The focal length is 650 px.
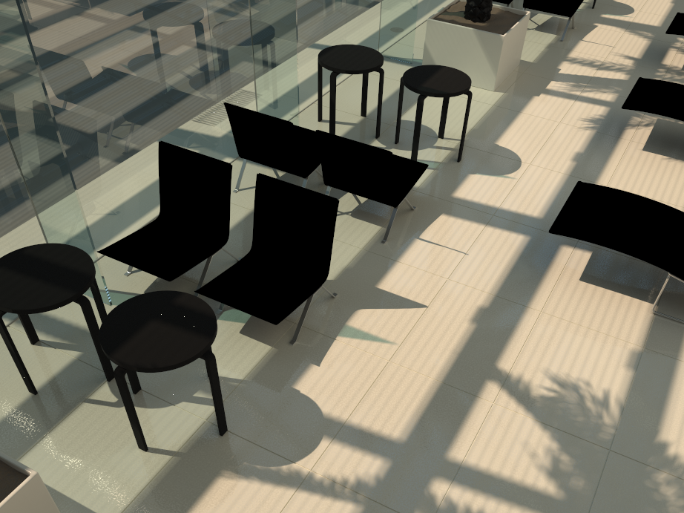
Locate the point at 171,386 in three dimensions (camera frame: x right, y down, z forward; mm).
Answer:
(-1200, 904, 4485)

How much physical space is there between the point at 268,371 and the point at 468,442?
1508 millimetres

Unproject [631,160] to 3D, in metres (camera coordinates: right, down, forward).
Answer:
(3.14, -1.01, 7.30)

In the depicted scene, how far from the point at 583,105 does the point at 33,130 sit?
6.38 m

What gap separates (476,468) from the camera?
3.97 meters

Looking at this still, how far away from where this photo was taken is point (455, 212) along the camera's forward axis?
6375 millimetres

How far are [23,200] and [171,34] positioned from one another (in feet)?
6.17

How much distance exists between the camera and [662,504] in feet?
12.4

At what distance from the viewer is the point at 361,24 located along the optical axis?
8.70 meters

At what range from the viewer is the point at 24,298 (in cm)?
402

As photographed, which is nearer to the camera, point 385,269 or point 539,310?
point 539,310

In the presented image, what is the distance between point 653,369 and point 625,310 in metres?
0.66

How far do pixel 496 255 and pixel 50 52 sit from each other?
376 centimetres

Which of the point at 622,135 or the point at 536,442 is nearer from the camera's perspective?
the point at 536,442

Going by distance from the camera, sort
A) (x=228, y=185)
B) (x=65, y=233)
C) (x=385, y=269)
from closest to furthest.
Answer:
1. (x=65, y=233)
2. (x=228, y=185)
3. (x=385, y=269)

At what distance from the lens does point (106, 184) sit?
5.51 metres

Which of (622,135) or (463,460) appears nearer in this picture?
(463,460)

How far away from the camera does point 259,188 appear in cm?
511

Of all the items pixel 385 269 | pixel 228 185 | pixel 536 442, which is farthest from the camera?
pixel 385 269

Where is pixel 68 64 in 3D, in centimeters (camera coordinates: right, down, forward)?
(-191, -131, 491)

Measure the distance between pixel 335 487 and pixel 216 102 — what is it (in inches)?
160

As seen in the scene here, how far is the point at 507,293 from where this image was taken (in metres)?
5.42

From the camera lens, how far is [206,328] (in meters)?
3.85
